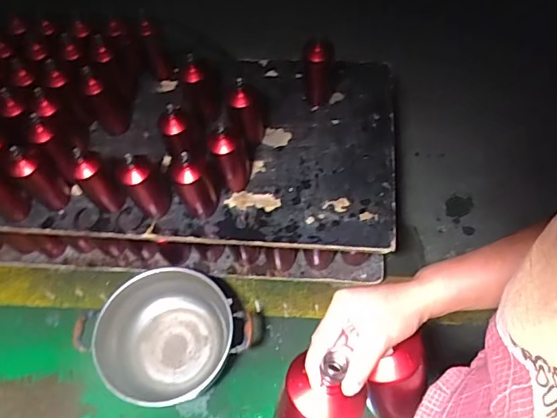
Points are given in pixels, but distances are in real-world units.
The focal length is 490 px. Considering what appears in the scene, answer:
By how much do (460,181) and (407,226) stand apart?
226mm

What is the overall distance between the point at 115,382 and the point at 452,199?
3.626 feet

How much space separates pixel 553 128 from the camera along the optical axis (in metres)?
1.506

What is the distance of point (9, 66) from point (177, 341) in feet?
2.794

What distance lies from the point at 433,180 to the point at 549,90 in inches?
17.03

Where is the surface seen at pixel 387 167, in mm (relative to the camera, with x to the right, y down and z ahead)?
(277, -105, 1256)

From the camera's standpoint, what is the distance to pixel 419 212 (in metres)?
1.572

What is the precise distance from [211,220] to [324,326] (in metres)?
0.789

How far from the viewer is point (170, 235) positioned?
1.201 m

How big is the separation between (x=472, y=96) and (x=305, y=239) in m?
0.768

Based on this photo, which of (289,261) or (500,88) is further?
(500,88)

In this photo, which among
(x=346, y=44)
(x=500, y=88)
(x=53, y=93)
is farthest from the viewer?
(x=500, y=88)

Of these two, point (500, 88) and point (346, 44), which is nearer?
point (346, 44)

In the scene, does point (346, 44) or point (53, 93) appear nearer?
point (53, 93)

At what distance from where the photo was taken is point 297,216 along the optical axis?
1.202m

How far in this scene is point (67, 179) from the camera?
1262 mm

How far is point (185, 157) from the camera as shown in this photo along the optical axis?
1.060 meters

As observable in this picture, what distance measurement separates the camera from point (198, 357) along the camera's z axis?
4.167ft

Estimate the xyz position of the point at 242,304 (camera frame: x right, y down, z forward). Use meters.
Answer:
(-0.110, 0.291, 1.510)

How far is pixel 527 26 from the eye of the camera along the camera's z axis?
1.441 metres

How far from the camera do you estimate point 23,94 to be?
1227mm

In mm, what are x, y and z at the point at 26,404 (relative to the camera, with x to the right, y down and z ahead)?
(-680, 529, 1334)

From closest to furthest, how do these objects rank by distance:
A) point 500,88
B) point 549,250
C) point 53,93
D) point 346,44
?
1. point 549,250
2. point 53,93
3. point 346,44
4. point 500,88
